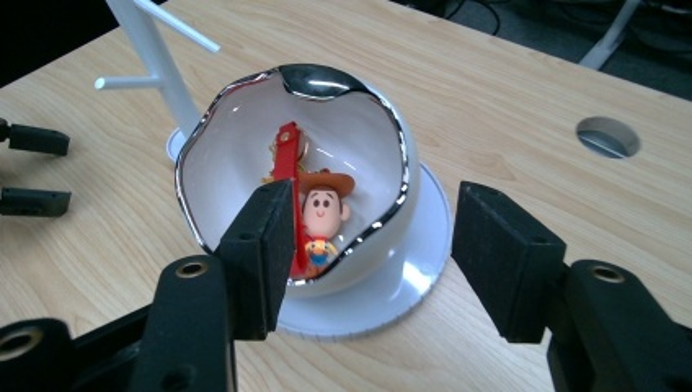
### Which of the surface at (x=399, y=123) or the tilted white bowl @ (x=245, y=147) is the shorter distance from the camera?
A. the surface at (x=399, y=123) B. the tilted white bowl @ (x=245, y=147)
A.

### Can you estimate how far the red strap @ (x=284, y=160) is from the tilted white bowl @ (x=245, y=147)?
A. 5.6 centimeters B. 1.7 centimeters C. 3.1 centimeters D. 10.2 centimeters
C.

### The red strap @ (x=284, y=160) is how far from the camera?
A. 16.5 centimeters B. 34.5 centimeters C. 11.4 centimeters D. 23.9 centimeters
D.

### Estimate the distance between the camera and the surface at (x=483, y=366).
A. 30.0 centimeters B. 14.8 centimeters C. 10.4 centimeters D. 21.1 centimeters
D.

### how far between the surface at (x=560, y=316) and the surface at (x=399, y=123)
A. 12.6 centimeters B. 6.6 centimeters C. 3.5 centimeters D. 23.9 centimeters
A.

